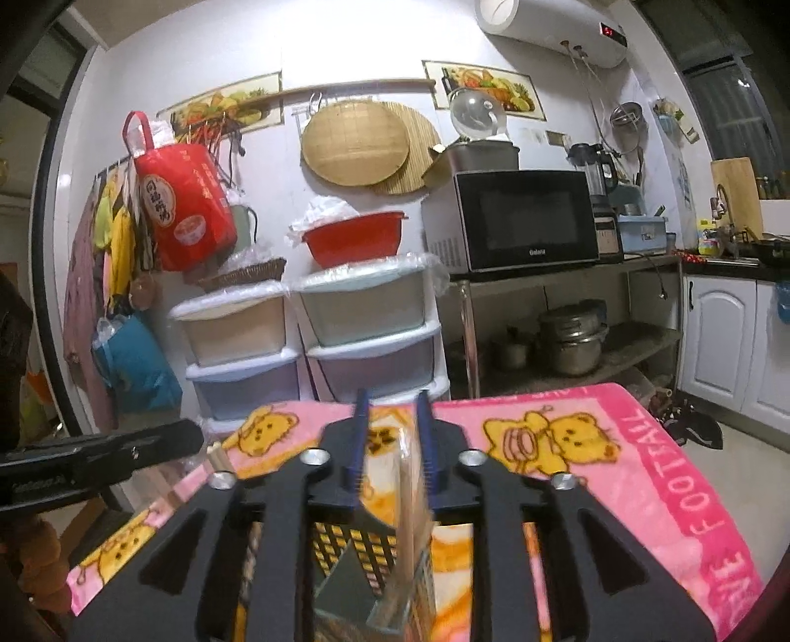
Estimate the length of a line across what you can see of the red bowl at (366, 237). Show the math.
Real span: about 24.0 cm
Edges: (309, 248), (401, 231)
Apparent span = sqrt((401 - 309)^2 + (248 - 231)^2) = 94 px
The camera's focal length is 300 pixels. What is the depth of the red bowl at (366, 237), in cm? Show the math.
Distance = focal length * real span / apparent span = 300 * 24.0 / 94 = 76.6 cm
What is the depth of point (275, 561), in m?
0.044
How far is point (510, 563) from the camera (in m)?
0.044
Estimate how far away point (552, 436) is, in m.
0.400
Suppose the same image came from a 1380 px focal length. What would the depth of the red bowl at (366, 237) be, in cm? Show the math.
Distance = focal length * real span / apparent span = 1380 * 24.0 / 94 = 352.3 cm
